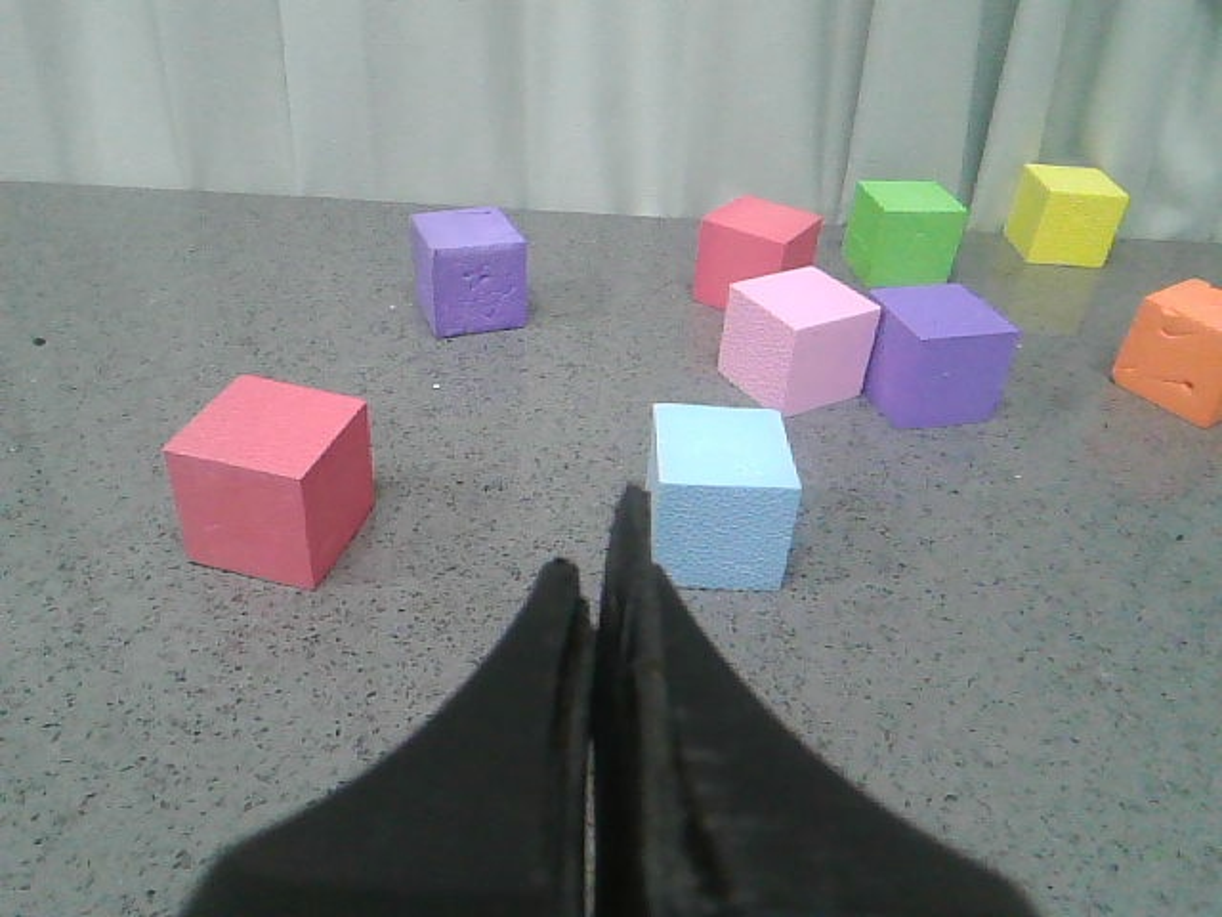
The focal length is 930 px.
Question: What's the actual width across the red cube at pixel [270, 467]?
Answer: Around 4 inches, I'd say.

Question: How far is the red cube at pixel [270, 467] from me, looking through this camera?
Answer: It's about 15 inches away.

